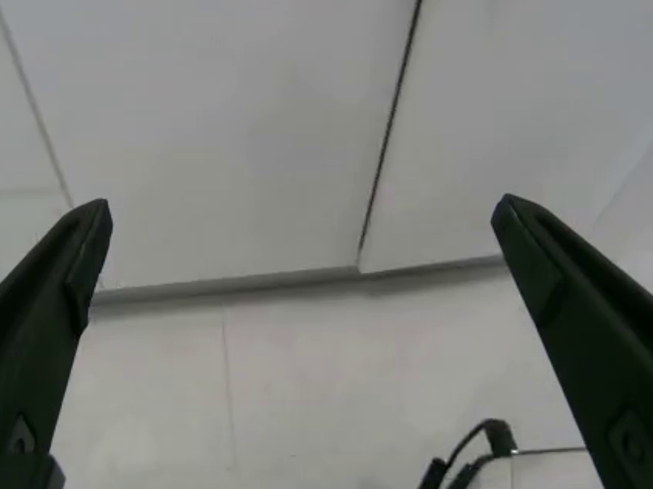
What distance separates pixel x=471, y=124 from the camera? Approximately 627 millimeters.
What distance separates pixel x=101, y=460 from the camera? Approximately 667 millimeters.
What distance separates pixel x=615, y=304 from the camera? Approximately 99 millimeters.
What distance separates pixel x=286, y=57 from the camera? Approximately 507 millimeters.
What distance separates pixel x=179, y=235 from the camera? Approximately 660 millimeters.
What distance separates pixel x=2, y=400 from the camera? Approximately 69 millimeters.
